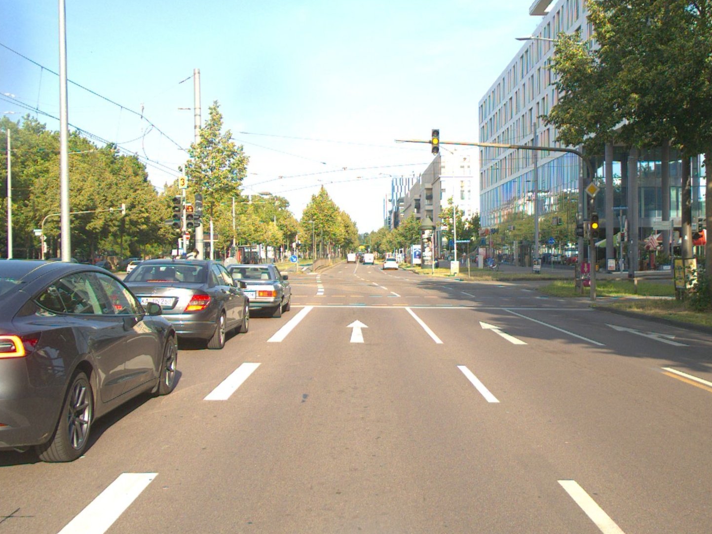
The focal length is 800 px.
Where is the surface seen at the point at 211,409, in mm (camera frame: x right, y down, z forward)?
(-1464, 1381, 8191)

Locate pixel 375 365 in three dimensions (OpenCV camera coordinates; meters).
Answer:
(0.28, 1.35, 11.45)

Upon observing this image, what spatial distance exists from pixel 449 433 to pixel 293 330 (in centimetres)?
996

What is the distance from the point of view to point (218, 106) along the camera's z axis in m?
31.9

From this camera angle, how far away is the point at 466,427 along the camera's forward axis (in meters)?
7.20

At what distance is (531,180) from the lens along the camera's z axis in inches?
2548

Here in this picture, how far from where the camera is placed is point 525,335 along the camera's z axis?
15923mm

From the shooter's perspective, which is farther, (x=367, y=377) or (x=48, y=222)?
(x=48, y=222)

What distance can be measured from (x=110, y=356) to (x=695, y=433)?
16.8 ft

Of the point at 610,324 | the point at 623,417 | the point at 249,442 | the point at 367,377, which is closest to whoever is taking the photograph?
the point at 249,442

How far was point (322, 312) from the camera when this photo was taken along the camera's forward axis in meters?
22.2

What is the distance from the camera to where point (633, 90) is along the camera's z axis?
21104 millimetres

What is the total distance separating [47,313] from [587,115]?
17.5 meters

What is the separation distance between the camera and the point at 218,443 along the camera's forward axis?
6664 millimetres

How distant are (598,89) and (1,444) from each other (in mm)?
20381

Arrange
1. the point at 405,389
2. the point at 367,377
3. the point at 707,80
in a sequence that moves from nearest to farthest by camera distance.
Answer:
1. the point at 405,389
2. the point at 367,377
3. the point at 707,80

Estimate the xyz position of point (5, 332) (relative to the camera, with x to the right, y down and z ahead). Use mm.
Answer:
(-2303, 413, 5385)

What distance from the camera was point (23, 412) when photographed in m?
5.33

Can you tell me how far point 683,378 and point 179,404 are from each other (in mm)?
6457

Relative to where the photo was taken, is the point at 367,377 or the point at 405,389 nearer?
the point at 405,389

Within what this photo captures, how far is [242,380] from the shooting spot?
10093 millimetres

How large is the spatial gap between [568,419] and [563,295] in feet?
77.7

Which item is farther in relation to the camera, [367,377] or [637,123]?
[637,123]
